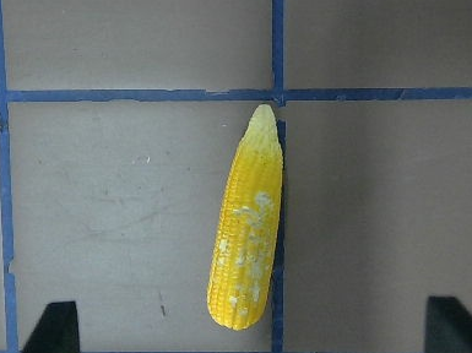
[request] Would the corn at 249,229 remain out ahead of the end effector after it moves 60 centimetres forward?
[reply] No.
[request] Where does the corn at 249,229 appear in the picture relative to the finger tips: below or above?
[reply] Above.
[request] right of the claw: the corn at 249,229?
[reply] Yes.
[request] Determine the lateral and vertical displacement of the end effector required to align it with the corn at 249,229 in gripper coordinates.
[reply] Right 2.2 centimetres, down 7.2 centimetres.
